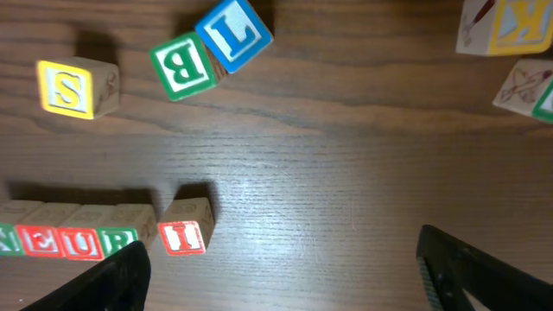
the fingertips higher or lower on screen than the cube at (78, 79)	Lower
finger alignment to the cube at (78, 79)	Left 11 centimeters; up 4 centimeters
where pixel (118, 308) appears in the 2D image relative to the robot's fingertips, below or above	Below
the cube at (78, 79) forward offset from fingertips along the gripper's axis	9 centimeters
